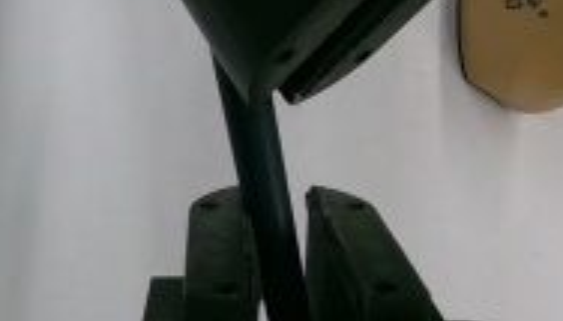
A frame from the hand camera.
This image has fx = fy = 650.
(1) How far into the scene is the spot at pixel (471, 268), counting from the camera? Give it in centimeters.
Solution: roughly 28.1 centimeters
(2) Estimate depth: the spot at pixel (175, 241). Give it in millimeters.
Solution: roughly 172 millimeters
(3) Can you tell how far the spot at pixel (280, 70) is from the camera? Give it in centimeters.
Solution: roughly 8.2 centimeters
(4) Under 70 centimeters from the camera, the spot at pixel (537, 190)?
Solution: yes
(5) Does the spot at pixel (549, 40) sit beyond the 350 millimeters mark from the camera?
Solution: no
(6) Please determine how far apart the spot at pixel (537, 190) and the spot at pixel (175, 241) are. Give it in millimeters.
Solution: roughly 229 millimeters
